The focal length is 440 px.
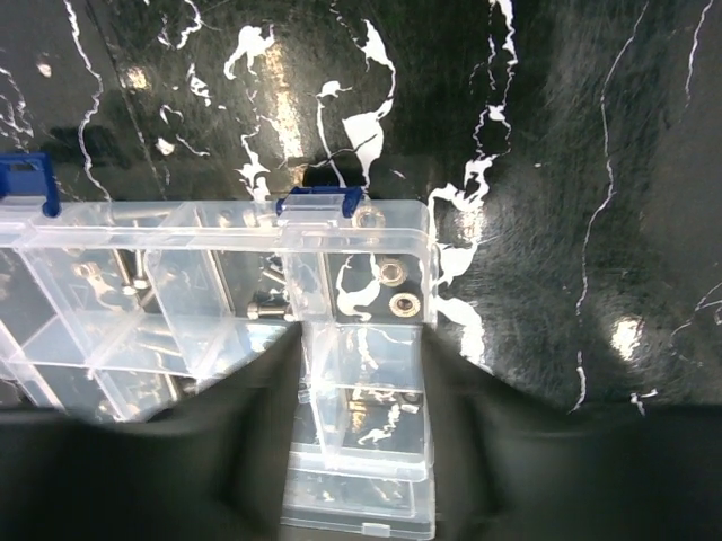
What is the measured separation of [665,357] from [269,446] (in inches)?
7.41

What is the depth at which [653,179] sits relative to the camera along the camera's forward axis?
15.1 centimetres

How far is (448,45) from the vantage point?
137 millimetres

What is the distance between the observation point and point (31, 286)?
0.23m

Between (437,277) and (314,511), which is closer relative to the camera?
(437,277)

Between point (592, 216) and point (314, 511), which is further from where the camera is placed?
point (314, 511)

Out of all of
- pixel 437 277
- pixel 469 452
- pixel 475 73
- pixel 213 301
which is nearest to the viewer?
pixel 469 452

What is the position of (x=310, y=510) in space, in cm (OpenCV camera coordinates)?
(-4.0, 17.3, 32.3)

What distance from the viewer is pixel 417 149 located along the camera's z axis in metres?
0.16

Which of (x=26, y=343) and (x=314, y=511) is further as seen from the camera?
(x=314, y=511)

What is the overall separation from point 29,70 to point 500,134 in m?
0.17

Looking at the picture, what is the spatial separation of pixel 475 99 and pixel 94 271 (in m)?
0.19

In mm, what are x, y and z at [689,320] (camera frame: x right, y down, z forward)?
(134, 19, 181)

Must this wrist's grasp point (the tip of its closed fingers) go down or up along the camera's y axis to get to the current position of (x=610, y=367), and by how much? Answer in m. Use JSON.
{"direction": "down", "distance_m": 0.023}

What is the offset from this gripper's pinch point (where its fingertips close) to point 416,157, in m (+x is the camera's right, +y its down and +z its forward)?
(0.020, -0.062, 0.011)

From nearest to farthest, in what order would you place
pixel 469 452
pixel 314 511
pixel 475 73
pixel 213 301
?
pixel 469 452 → pixel 475 73 → pixel 213 301 → pixel 314 511

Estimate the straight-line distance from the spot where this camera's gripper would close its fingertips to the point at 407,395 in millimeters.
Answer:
98

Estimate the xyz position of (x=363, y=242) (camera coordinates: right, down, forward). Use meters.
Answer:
(-0.001, -0.010, 0.138)

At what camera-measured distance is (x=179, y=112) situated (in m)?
0.16

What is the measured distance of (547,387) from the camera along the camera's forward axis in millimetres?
216

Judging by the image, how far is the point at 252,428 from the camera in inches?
2.79

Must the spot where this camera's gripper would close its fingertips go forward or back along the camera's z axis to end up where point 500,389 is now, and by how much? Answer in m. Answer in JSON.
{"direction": "back", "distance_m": 0.061}

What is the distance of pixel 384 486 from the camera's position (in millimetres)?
288

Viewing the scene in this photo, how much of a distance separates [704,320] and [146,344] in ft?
0.81

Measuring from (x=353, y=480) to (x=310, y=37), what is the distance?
0.853 feet

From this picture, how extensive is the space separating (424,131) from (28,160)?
14.8cm

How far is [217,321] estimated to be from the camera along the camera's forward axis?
0.21m
